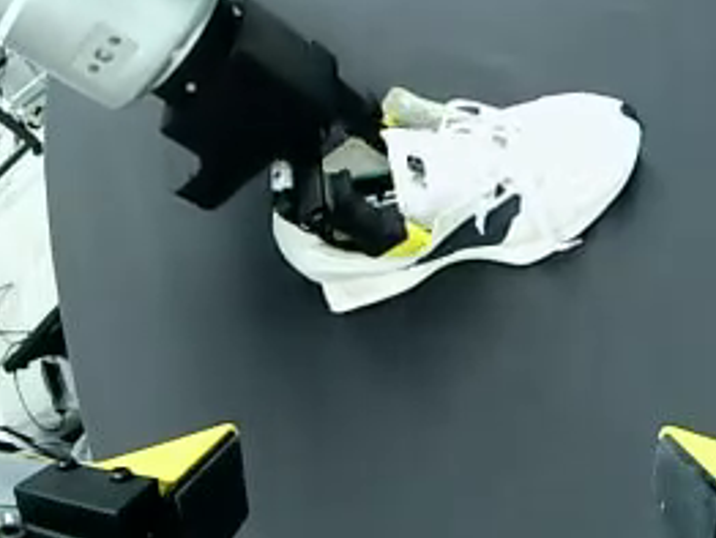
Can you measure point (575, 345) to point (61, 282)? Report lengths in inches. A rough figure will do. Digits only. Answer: 21
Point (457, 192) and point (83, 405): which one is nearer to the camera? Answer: point (457, 192)
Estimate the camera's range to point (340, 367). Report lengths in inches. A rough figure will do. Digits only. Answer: 18
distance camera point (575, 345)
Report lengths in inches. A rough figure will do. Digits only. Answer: 16
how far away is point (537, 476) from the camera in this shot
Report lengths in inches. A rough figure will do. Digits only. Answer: 15
